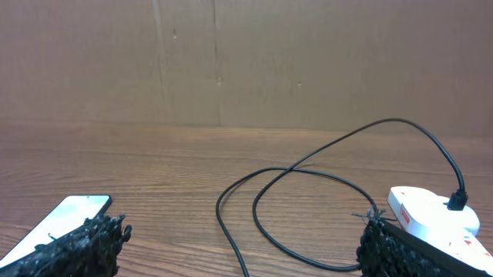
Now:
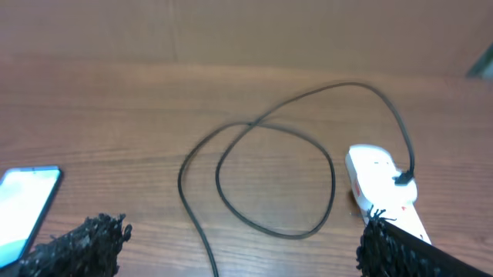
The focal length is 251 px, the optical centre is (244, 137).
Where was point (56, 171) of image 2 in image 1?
[106, 197]
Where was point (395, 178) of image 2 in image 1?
[447, 203]
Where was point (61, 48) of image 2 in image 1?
[128, 115]
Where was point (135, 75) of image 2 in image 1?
[183, 134]
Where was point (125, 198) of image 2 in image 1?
[163, 223]
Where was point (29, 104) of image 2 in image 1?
[95, 151]
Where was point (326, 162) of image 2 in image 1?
[367, 202]
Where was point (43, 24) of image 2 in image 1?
[120, 96]
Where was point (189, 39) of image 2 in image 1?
[232, 106]
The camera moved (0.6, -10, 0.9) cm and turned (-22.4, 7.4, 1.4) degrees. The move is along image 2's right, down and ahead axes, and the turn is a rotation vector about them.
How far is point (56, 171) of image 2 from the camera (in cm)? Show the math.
In image 1: (106, 197)
Lens distortion: small
Without the rotation = (106, 197) rotated by (22.4, -7.4, -1.4) degrees = (64, 102)
Disparity in y = 102 - 171 = -69 px
Pixels from centre = 102 - 137 = -35 px
Depth = (focal length * move down - pixels from centre * move ahead) / disparity = (251 * (-10) - (-35) * 0.9) / (-69) = (-2510 - (-31.5)) / (-69) = -2478.5 / (-69) = 35.9 cm
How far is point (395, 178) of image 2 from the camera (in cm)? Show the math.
In image 1: (447, 203)
Lens distortion: small
Without the rotation = (447, 203) rotated by (22.4, -7.4, -1.4) degrees = (395, 98)
Disparity in y = 98 - 178 = -80 px
Pixels from centre = 98 - 137 = -39 px
Depth = (focal length * move down - pixels from centre * move ahead) / disparity = (251 * (-10) - (-39) * 0.9) / (-80) = (-2510 - (-35.1)) / (-80) = -2474.9 / (-80) = 30.9 cm
